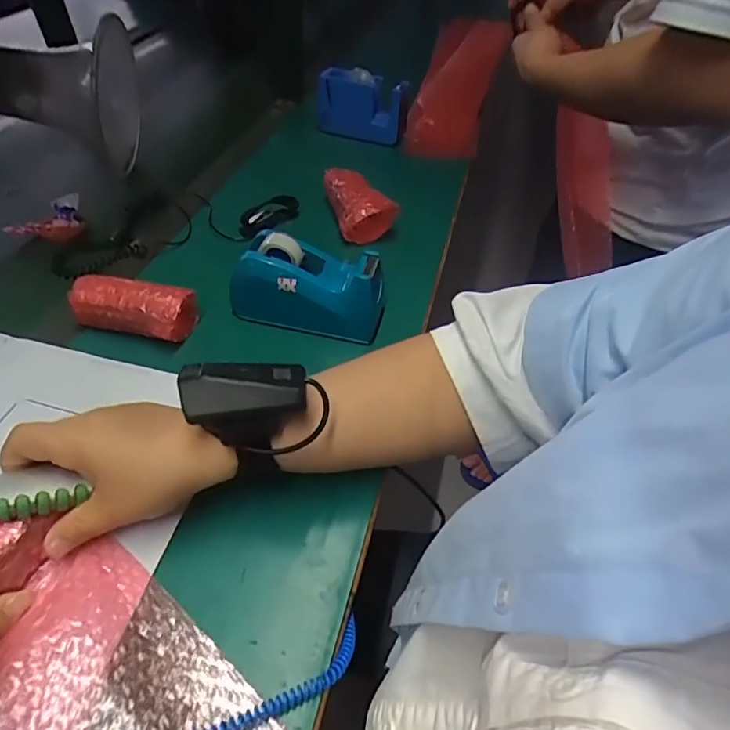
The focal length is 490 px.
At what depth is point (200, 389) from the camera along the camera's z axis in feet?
0.91

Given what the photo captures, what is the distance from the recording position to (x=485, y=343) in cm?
31.6

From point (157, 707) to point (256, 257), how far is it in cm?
32.8

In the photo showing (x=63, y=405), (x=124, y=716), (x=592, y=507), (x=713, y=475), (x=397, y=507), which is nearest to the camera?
(x=713, y=475)

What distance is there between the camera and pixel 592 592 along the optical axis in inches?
6.52

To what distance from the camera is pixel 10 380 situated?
41.3 centimetres

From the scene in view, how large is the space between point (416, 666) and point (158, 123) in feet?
3.61

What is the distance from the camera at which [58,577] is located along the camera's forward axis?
0.31m

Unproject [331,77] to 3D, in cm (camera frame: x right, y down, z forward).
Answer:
(-4.9, -42.3, 72.6)

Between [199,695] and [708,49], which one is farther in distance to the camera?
[708,49]

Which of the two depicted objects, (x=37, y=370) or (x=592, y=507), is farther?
(x=37, y=370)

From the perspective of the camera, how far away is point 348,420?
313 millimetres

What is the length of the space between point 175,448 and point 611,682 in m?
0.24

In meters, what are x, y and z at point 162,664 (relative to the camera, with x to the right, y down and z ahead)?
(-0.115, 0.171, 0.281)

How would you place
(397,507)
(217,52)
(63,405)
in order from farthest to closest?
(217,52), (397,507), (63,405)

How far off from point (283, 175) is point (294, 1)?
27.2 centimetres

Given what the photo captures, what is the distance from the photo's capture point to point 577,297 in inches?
11.48

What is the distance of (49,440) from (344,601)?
0.674 feet

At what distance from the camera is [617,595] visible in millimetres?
159

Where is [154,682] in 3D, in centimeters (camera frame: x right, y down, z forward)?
(-11.6, 17.6, 27.2)

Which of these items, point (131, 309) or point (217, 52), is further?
point (217, 52)

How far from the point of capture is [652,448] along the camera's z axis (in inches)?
7.03

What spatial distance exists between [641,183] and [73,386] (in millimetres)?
634
